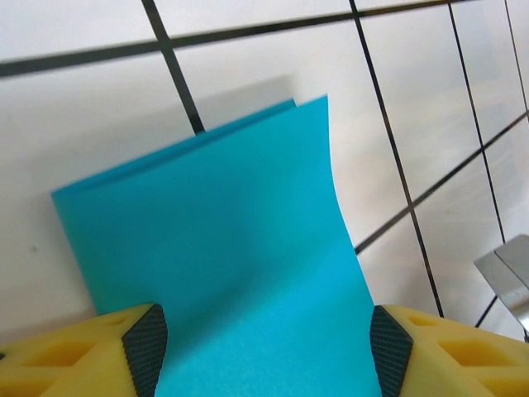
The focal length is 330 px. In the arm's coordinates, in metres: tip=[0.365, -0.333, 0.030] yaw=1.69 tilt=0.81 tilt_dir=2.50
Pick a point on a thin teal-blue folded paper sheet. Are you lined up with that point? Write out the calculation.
Thin teal-blue folded paper sheet: pixel (223, 248)
Spot straight below the gripper: (232, 306)
Gap right in the picture ~ -0.004 m
Gap up in the picture ~ 0.020 m
Picture right, in the arm's axes = (cos(yaw), sin(yaw)) = (cos(1.69), sin(1.69)) = (-0.119, 0.993)
Picture up, in the arm's axes = (-sin(yaw), cos(yaw)) = (-0.993, -0.119)
Move = gap right * picture right + gap up * picture up = -0.004 * (-0.119, 0.993) + 0.020 * (-0.993, -0.119) = (-0.019, -0.006) m
Target = tip + move = (0.365, -0.333) + (-0.019, -0.006) = (0.346, -0.339) m
Length of the move = sqrt((-0.019)**2 + (-0.006)**2) = 0.01992 m
Lined up (within 0.02 m)? 0.01992 < 0.02, so yes
